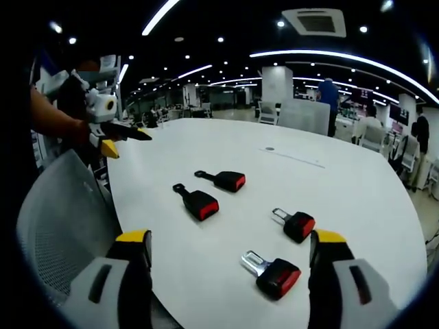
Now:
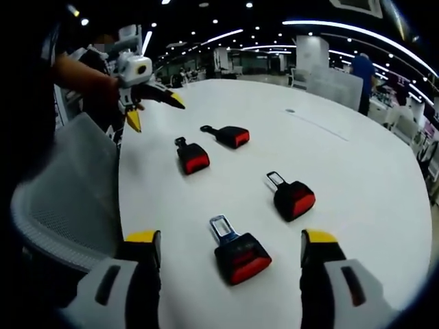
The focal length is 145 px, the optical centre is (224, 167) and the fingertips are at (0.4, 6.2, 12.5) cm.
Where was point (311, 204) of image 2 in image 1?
[312, 226]
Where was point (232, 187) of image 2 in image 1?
[246, 226]
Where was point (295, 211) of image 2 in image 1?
[303, 234]
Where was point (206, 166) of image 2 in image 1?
[216, 211]
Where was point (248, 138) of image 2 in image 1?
[244, 181]
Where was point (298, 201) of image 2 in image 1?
[304, 226]
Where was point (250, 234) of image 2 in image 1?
[279, 259]
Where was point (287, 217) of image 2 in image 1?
[298, 240]
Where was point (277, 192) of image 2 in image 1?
[285, 223]
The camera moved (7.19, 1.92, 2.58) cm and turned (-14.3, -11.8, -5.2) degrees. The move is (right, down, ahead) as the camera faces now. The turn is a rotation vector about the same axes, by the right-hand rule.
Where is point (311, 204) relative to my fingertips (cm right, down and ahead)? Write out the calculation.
Match in image 1: (312, 226)
Lens distortion: too large to triangulate
Estimated depth ≈ 16.6 cm
Right of the camera ≈ 11.7 cm
Down from the camera ≈ 4.9 cm
From the fingertips = (right, down, depth) - fingertips = (11.7, 4.9, 16.6) - (0.4, 6.2, 12.5) = (11.3, -1.3, 4.1) cm
Between the fingers? no
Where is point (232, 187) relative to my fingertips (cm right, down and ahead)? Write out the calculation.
Match in image 1: (246, 226)
Lens distortion: small
Without the rotation = (246, 226) rotated by (14.3, 11.8, 5.2) degrees = (272, 192)
Disparity in x = 272 - 232 = 40 px
Pixels from centre = 272 - 224 = 48 px
Depth = (focal length × move right - pixels from centre × move ahead) / disparity = (145 × 7.19 - 48 × 2.58) / 40 = (1042.55 - 123.84) / 40 = 918.71 / 40 = 23.0 cm
Right of the camera = (x - centre x) × depth / focal length = (232 - 224) × 23.0 / 145 = 1.3 cm
Down from the camera = (y - centre y) × depth / focal length = (187 - 167) × 23.0 / 145 = 3.2 cm
From the fingertips = (right, down, depth) - fingertips = (1.3, 3.2, 23.0) - (0.4, 6.2, 12.5) = (0.9, -3.0, 10.5) cm
Between the fingers? no
